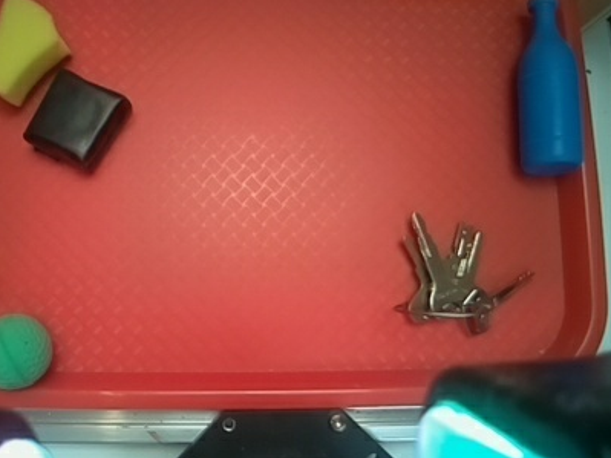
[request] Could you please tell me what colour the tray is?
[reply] Red
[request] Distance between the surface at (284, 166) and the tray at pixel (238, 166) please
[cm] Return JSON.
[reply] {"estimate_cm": 2.7}
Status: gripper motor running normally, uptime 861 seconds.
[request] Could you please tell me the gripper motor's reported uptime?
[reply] The gripper motor's reported uptime is 861 seconds.
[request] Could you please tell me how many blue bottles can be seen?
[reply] One blue bottle
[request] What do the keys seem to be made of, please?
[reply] Metal
